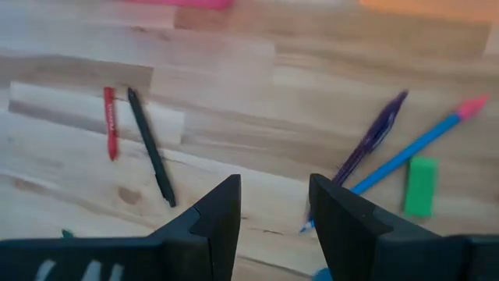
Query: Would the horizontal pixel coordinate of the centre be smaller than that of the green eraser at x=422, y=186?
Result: yes
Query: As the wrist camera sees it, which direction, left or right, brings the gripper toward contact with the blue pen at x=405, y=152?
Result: right
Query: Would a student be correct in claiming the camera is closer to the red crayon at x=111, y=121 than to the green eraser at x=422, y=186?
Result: no
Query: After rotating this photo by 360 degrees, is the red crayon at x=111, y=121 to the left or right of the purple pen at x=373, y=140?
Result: left
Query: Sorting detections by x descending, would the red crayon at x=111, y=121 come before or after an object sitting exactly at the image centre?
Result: after
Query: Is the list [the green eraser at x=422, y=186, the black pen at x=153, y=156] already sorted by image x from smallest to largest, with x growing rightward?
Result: no
